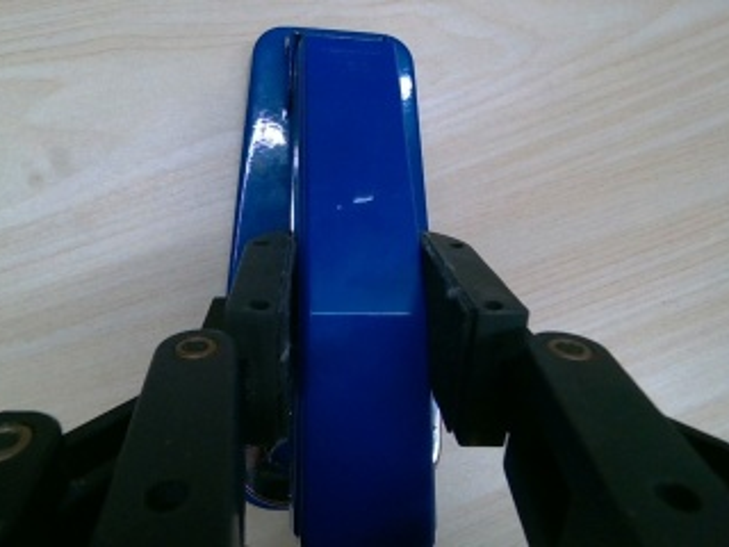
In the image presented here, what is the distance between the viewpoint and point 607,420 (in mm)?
63

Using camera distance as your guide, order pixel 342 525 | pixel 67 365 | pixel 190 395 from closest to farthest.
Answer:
pixel 190 395
pixel 342 525
pixel 67 365

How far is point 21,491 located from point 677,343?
17.7 cm

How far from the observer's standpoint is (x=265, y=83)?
5.53 inches

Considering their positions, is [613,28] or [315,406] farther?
[613,28]

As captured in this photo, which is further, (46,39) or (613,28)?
(613,28)

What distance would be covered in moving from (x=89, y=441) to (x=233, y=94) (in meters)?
0.113

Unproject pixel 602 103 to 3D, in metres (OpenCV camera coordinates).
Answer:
(0.080, -0.057, 0.174)

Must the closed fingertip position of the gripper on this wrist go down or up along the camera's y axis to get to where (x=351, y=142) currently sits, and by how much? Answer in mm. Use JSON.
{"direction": "up", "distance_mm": 31}

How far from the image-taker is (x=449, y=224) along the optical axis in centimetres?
15.5

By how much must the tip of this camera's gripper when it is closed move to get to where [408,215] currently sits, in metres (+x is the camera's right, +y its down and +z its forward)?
(0.009, -0.014, -0.009)

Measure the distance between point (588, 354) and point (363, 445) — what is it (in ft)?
0.132

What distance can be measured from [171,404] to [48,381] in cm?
8.9

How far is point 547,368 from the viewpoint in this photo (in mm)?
73

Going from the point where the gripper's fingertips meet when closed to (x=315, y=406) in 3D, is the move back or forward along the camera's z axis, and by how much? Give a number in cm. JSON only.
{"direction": "back", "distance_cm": 2.4}

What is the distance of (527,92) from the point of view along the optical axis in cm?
16.8

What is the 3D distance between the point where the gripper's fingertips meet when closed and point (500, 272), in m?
0.060

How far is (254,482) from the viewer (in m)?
0.110

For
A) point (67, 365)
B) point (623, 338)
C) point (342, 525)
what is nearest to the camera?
point (342, 525)

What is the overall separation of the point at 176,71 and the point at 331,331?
0.104 m

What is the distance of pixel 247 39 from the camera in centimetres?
15.1

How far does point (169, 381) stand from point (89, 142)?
0.341 ft

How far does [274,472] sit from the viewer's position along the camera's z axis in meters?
0.110

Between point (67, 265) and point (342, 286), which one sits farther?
point (67, 265)

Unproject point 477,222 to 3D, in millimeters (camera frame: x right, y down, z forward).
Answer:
(34, -16, 157)

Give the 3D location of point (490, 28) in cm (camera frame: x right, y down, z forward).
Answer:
(4.2, -8.2, 17.0)

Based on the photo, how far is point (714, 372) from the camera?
165 mm
